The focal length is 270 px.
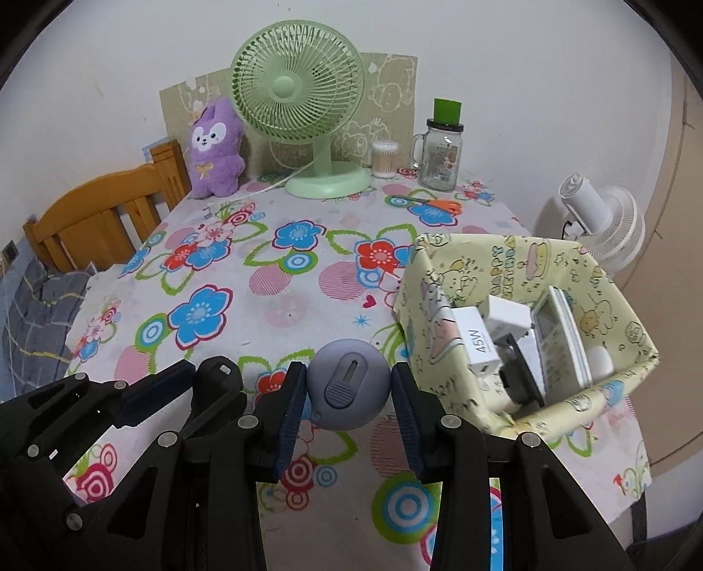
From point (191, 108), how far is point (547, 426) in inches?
30.08

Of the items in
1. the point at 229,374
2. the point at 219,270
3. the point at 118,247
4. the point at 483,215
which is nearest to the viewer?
the point at 229,374

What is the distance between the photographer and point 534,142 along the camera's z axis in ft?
1.738

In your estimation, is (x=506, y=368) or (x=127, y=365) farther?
(x=127, y=365)

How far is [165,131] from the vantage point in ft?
1.571

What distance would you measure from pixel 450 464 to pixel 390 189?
49.8cm

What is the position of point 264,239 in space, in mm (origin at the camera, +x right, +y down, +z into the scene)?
(-126, -67, 377)

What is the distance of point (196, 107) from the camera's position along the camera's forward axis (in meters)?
0.457

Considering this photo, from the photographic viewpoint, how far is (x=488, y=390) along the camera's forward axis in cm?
18.6

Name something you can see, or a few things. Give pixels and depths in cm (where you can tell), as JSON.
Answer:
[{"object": "white charger", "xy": [477, 341], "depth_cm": 19.0}, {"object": "purple plush", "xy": [216, 149], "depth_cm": 45.6}, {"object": "green cap", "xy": [447, 112], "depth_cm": 40.0}, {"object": "green desk fan", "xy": [302, 109], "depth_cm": 33.1}, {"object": "wooden chair", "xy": [99, 220]}, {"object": "yellow patterned box", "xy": [519, 264], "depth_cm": 21.6}]

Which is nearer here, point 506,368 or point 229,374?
point 229,374

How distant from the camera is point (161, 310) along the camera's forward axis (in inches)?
11.00

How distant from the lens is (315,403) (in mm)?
110

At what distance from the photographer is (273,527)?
5.00 inches

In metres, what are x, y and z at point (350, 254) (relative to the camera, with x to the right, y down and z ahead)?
(-0.001, -0.039, 0.344)

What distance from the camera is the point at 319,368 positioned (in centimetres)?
11.6

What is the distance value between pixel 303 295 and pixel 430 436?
9.33 inches

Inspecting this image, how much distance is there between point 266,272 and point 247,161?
40.5 cm
